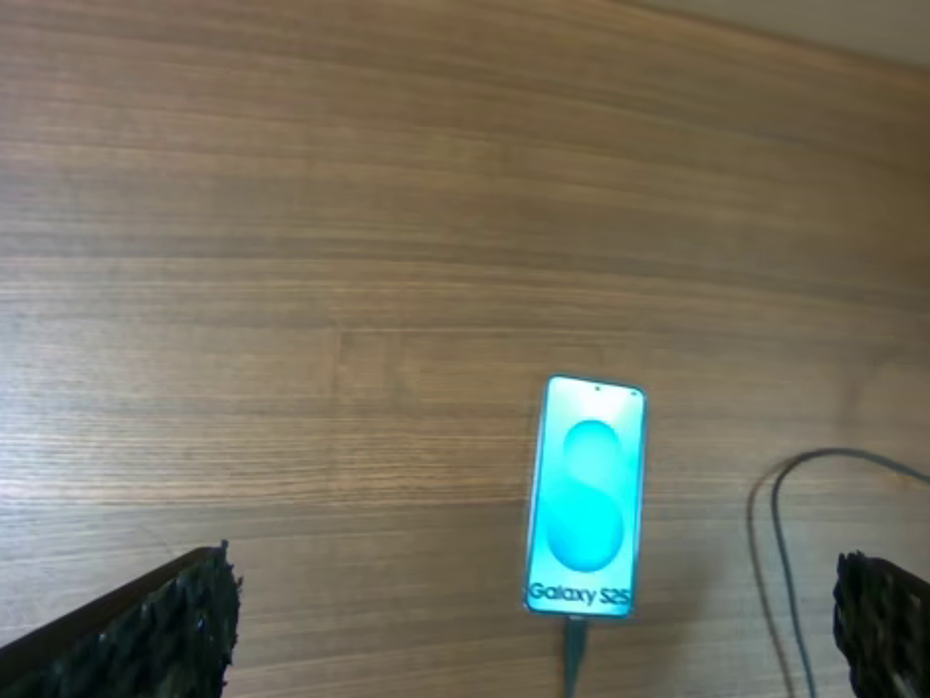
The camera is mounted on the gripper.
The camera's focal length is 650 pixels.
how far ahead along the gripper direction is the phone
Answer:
approximately 10.5 inches
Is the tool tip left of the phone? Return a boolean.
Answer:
true
